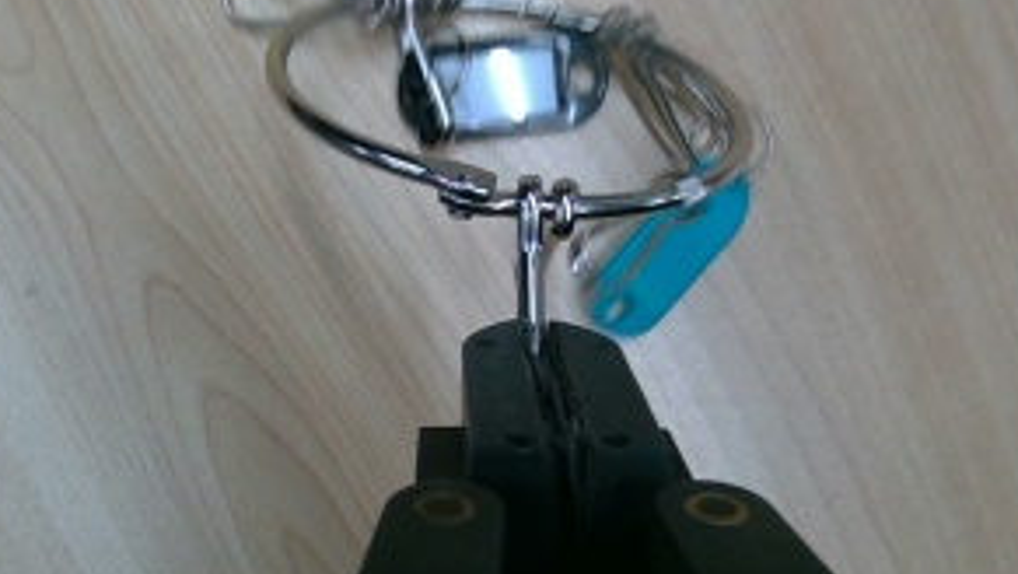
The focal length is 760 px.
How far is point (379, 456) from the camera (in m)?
0.178
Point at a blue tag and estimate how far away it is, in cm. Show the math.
Pixel: (676, 243)
Endpoints: (644, 226), (699, 275)
Size in pixels = √((699 − 644)² + (275 − 226)²) = 74 px
Actual size ≈ 1.7 cm
Distance = focal length × actual size / size in pixels = 760 × 1.7 / 74 = 17.5 cm
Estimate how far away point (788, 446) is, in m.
0.183
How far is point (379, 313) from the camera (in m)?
0.175
